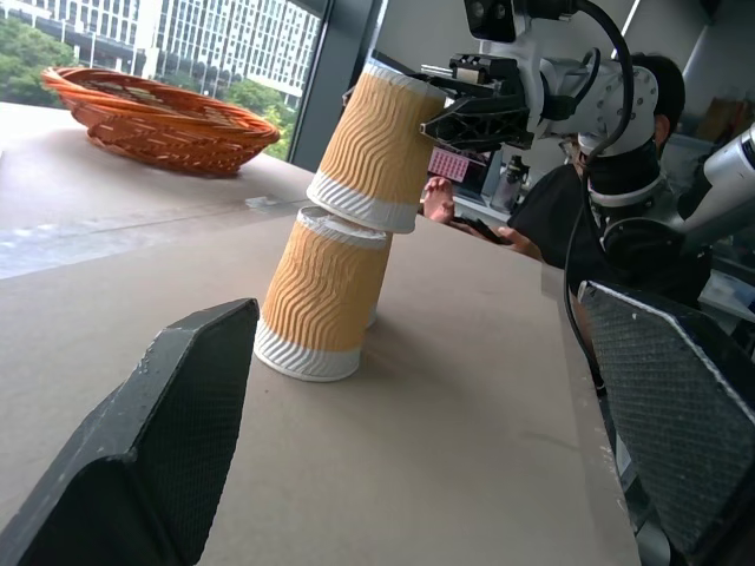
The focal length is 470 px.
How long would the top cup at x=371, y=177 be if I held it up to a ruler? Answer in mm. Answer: 84 mm
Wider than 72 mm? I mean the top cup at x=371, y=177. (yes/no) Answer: No
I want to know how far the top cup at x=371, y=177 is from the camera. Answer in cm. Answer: 25.9 cm
